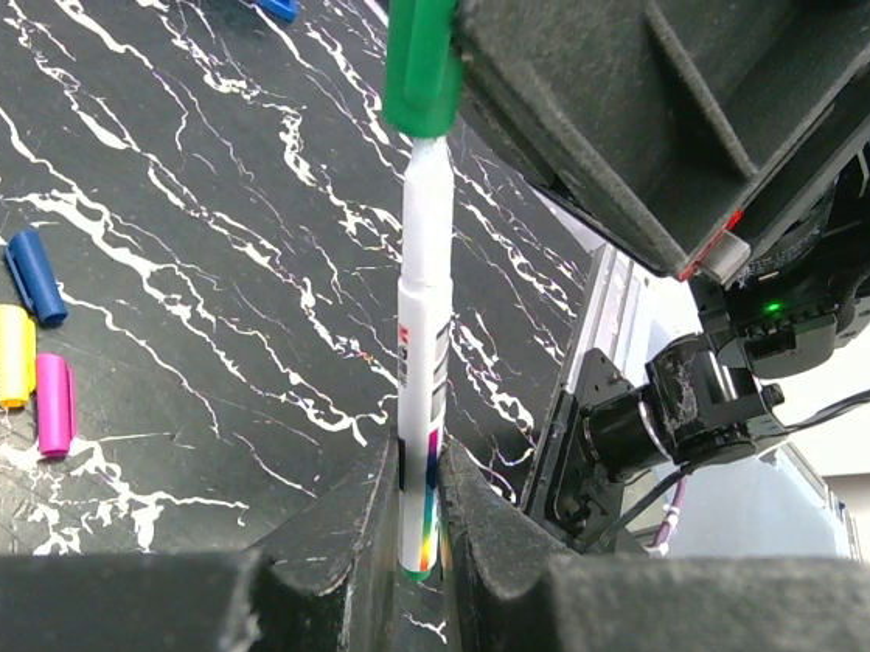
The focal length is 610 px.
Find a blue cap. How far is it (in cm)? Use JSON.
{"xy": [27, 260], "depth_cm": 26.2}
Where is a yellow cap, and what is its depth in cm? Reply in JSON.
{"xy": [13, 325], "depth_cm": 24.7}
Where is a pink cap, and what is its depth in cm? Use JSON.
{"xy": [55, 379], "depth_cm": 24.9}
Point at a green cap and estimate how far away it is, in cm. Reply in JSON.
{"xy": [421, 100], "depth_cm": 8.3}
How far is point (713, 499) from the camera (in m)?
0.610
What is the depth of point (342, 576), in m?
0.071
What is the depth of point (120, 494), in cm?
25.8
